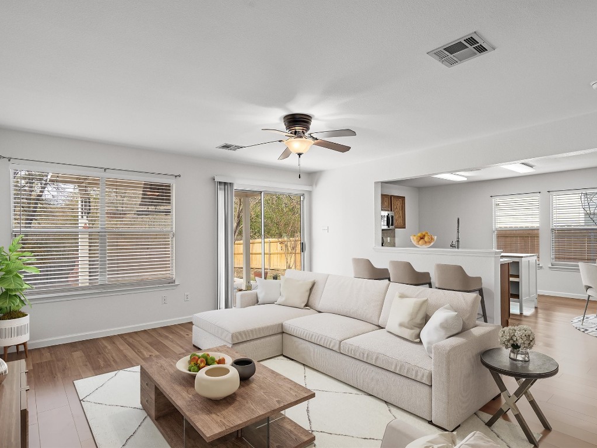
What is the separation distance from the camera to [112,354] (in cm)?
419

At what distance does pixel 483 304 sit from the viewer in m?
4.87

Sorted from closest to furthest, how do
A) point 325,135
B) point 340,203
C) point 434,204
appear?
point 325,135
point 340,203
point 434,204

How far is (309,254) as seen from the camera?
288 inches

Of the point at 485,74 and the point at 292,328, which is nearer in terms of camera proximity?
the point at 485,74

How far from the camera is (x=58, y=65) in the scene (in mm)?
2677

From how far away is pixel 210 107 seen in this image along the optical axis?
3561mm

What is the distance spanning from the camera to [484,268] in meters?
4.89

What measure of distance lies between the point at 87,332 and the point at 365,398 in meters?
3.72

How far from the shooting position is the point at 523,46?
241 centimetres

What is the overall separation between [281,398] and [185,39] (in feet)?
7.51

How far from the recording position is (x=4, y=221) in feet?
14.0

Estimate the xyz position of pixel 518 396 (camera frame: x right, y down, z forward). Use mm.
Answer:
(1477, 1159, 2469)

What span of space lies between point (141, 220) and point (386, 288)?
3.52m

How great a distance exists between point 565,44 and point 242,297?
13.1 ft

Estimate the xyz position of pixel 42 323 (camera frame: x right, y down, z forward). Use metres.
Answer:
(-3.09, 1.20, 4.51)

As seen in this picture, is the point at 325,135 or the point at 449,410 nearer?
the point at 449,410

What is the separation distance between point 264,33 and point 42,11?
1.21 m

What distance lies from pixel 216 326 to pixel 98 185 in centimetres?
258

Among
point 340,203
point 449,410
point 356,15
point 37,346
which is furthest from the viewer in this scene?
point 340,203

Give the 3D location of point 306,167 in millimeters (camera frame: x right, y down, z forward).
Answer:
(155, -1036, 6752)

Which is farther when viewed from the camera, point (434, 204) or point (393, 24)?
point (434, 204)

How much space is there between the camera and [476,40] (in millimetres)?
2316
